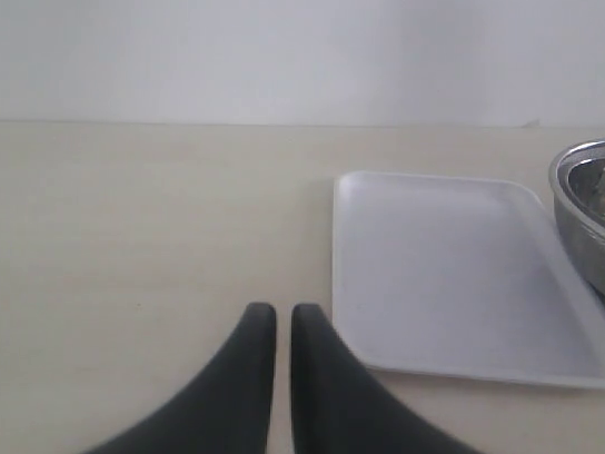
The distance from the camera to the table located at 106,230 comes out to 46.0cm.
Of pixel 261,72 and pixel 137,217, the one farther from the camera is pixel 261,72.
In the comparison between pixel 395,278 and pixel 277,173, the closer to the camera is pixel 395,278.
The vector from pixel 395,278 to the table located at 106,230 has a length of 24.3cm.
